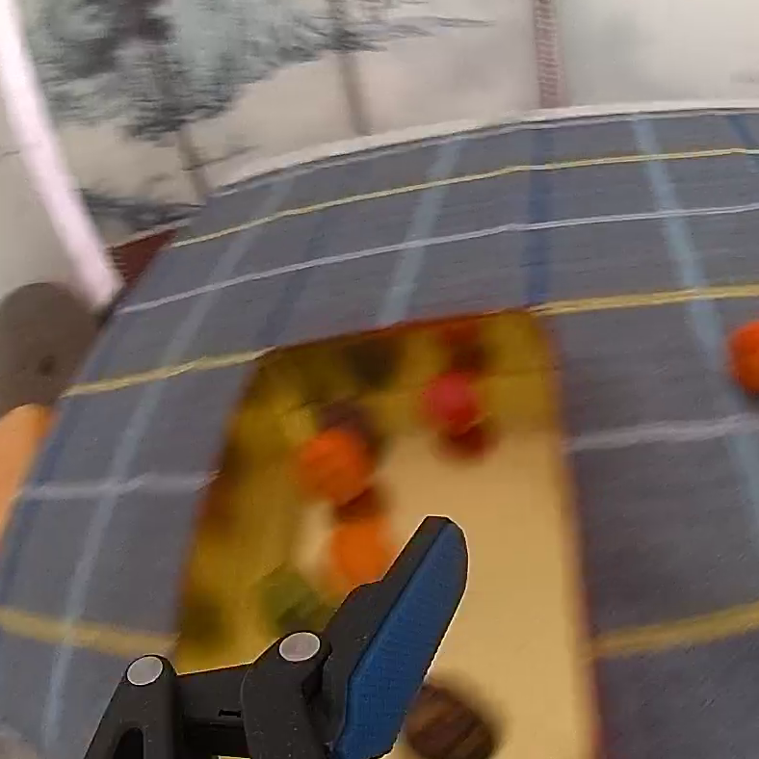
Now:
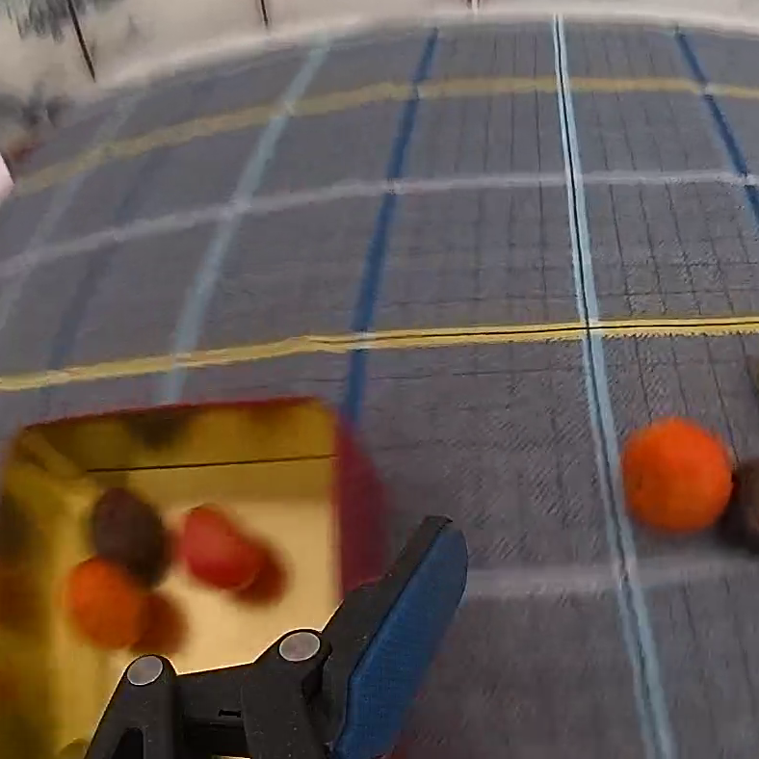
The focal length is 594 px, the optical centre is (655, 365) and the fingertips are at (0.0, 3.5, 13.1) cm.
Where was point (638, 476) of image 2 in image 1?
[737, 356]
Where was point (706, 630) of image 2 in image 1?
out of view
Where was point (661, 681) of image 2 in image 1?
out of view
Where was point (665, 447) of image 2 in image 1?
[754, 337]
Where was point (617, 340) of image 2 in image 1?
[710, 299]
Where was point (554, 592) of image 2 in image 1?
[685, 437]
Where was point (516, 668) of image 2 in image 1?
[662, 484]
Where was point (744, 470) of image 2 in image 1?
out of view
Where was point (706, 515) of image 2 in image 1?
out of view
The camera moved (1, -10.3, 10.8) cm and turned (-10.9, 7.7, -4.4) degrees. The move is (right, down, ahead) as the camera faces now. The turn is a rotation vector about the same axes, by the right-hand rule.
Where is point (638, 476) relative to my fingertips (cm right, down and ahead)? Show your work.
Match in image 1: (737, 356)
Lens distortion: small
With the camera's turn undone = (737, 356) rotated by (10.9, -7.7, 4.4) degrees = (662, 245)
Disparity in y = 245 - 476 = -231 px
Pixels from centre = 245 - 365 = -120 px
Depth = (focal length × move down - pixels from centre × move ahead) / disparity = (594 × (-10.3) - (-120) × 10.8) / (-231) = (-6118.2 - (-1296)) / (-231) = -4822.2 / (-231) = 20.9 cm
Right of the camera = (x - centre x) × depth / focal length = (638 - 655) × 20.9 / 594 = -0.6 cm
Down from the camera = (y - centre y) × depth / focal length = (476 - 365) × 20.9 / 594 = 3.9 cm
From the fingertips = (right, down, depth) - fingertips = (-0.6, 3.9, 20.9) - (0.0, 3.5, 13.1) = (-0.6, 0.4, 7.8) cm
Between the fingers? no
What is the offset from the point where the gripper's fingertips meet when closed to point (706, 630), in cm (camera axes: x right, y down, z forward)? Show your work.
Match in image 1: out of view, so can't triangulate
Depth ≈ 19.7 cm
Right of the camera ≈ 1.8 cm
Down from the camera ≈ 9.5 cm
From the fingertips = (right, down, depth) - fingertips = (1.8, 9.5, 19.7) - (0.0, 3.5, 13.1) = (1.8, 6.0, 6.6) cm
Between the fingers? no
